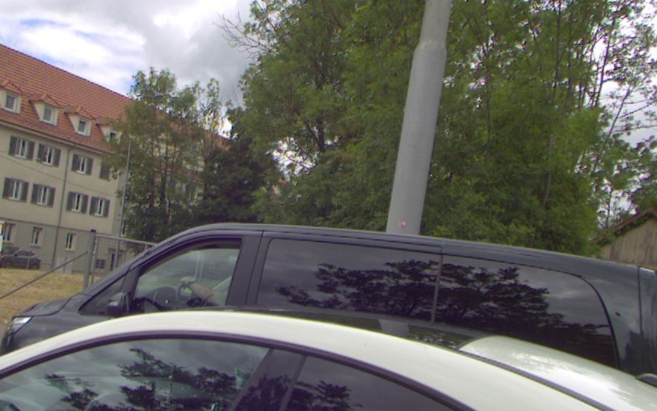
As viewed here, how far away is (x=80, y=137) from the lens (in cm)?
6003

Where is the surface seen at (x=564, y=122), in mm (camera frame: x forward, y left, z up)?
(12917, -3499, 1181)

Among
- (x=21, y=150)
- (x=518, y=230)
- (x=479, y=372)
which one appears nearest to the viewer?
(x=479, y=372)

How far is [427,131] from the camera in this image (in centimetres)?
983

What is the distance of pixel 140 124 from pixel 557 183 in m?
32.5

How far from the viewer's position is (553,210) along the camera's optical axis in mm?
13129

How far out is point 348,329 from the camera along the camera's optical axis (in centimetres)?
204

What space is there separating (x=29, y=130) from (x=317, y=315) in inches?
2191

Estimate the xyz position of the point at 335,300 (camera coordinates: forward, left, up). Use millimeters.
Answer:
(2210, -14, -252)

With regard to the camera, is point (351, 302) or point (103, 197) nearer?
point (351, 302)

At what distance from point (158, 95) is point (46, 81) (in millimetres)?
21260

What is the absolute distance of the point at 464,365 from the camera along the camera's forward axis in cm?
197

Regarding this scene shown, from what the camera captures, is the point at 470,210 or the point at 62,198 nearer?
the point at 470,210

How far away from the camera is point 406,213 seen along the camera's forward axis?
977 cm

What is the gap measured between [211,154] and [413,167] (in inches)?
1492

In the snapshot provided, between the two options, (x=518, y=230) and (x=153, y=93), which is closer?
(x=518, y=230)

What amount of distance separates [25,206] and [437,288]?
2158 inches

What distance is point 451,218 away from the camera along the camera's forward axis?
1059 centimetres

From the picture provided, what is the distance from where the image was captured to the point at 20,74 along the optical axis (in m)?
57.6

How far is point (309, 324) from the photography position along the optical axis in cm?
208

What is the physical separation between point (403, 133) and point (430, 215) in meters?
1.08

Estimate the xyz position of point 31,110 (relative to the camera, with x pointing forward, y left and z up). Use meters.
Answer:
(55.97, 21.51, 6.71)

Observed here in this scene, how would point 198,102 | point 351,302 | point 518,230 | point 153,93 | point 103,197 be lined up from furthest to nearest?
point 103,197 > point 198,102 > point 153,93 > point 518,230 > point 351,302
